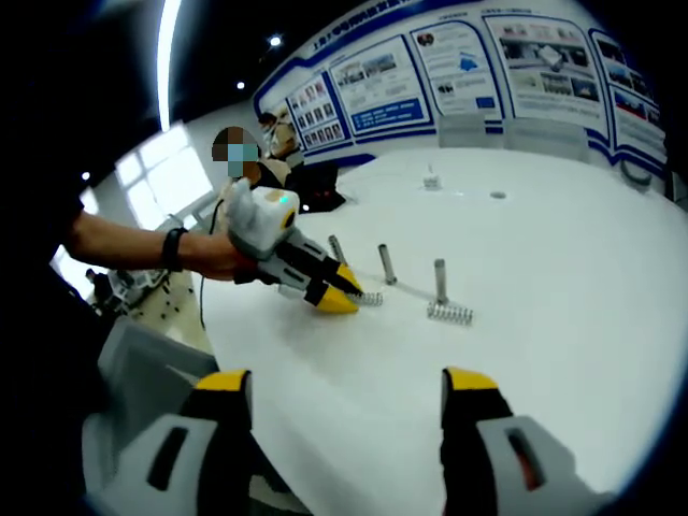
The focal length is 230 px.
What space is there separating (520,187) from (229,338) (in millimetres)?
695

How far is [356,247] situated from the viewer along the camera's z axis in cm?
40.8

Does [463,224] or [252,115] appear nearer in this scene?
[463,224]

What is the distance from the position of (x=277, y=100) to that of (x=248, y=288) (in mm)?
4098

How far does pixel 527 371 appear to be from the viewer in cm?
14.1

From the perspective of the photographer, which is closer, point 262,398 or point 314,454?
point 314,454

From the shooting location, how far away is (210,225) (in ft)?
3.51

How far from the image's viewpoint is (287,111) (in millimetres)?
3083

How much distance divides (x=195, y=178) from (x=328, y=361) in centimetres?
452.2

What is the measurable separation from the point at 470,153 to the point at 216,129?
4547 mm

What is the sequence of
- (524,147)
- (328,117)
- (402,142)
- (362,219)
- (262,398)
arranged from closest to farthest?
(262,398) < (362,219) < (524,147) < (402,142) < (328,117)

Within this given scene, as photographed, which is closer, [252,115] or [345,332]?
[345,332]

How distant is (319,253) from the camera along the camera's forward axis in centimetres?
29.4

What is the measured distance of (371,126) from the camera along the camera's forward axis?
236.4 cm

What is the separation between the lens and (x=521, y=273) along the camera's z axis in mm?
230

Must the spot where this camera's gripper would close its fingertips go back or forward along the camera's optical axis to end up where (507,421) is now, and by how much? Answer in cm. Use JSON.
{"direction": "back", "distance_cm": 8.2}

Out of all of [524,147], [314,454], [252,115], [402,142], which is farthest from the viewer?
[252,115]

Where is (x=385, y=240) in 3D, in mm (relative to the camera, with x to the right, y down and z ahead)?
(68, -47, 399)

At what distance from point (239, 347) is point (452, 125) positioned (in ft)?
6.96

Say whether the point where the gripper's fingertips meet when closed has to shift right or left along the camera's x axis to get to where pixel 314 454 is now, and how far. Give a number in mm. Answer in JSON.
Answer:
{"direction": "left", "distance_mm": 33}

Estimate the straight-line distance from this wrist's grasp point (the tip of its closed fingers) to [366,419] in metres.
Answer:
0.09

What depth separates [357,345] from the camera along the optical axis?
23.8 centimetres

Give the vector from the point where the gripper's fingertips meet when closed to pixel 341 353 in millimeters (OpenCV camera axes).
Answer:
(-11, 34, 110)

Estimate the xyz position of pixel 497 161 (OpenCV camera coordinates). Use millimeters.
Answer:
(529, -370, 607)

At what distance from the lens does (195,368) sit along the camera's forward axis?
0.25m

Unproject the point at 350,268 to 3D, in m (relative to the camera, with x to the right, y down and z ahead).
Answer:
(0.005, 0.003, 0.363)

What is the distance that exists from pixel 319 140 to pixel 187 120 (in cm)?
275.5
